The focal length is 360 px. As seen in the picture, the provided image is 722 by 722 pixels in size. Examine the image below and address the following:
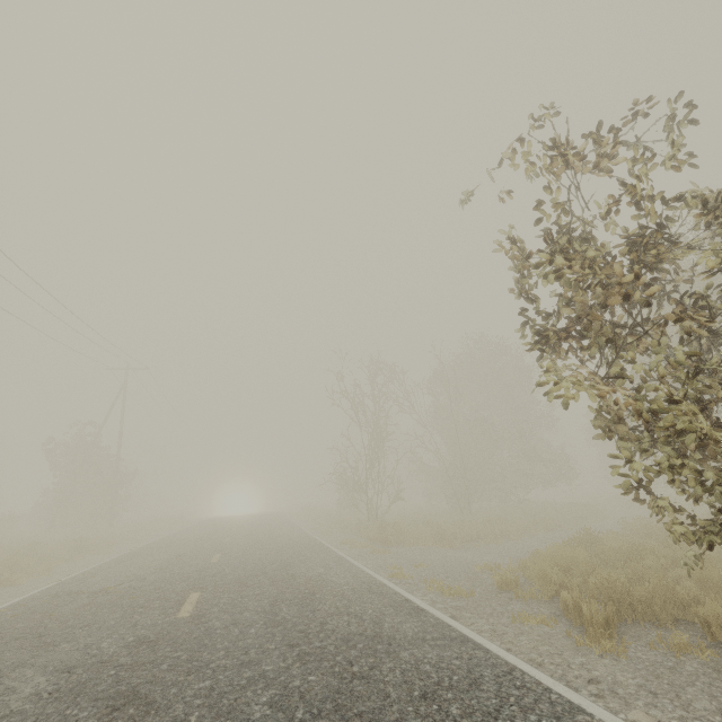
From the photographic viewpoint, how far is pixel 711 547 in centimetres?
339

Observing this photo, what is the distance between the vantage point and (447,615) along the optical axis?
5.64 meters

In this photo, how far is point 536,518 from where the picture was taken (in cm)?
1783

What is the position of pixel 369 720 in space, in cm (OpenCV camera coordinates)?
(7, 278, 279)

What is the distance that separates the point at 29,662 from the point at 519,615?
6.30m

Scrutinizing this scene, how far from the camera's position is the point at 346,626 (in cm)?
479

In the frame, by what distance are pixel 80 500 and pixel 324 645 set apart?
1127 inches

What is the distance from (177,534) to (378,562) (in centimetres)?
1447

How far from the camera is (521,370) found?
97.5ft

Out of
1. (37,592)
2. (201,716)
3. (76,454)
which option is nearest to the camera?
(201,716)

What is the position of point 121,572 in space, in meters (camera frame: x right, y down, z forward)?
(-6.21, 5.48, 9.35)

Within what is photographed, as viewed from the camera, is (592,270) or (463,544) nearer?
(592,270)

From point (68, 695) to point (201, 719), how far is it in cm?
152

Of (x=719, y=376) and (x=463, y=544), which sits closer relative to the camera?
(x=719, y=376)

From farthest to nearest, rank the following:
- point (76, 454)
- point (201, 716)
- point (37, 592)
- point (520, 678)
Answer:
point (76, 454) > point (37, 592) > point (520, 678) > point (201, 716)

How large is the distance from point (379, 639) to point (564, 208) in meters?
5.34

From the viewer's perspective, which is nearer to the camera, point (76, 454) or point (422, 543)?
point (422, 543)

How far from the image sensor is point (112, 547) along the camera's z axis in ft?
53.8

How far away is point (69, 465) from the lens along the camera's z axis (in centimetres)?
2544

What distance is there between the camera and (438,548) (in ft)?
40.3
